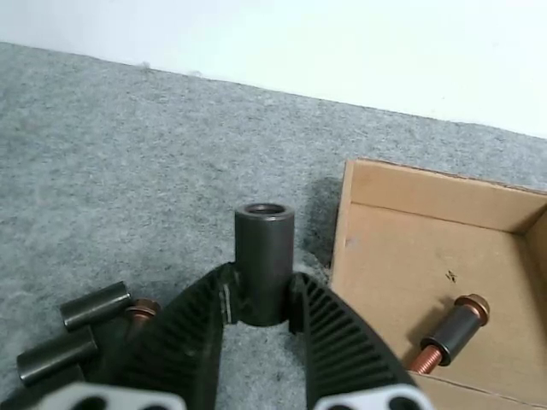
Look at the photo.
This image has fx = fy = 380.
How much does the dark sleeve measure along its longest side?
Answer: about 40 millimetres
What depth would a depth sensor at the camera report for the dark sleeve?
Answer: about 119 millimetres
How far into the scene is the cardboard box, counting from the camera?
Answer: about 273 millimetres
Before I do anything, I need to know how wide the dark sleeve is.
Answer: about 18 millimetres
